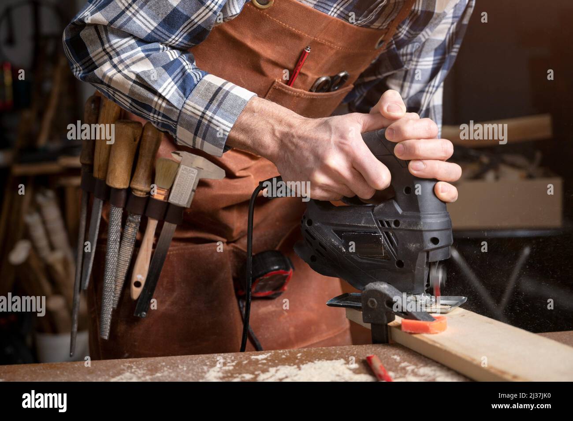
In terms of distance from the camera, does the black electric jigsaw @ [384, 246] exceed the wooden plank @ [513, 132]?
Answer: nope
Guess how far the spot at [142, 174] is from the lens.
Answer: Approximately 99.1 cm.
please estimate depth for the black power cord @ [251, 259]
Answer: It's roughly 99.9 cm from the lens.
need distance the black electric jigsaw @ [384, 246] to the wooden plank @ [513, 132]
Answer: Just about 76.0 cm.
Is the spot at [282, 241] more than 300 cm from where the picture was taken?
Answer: nope
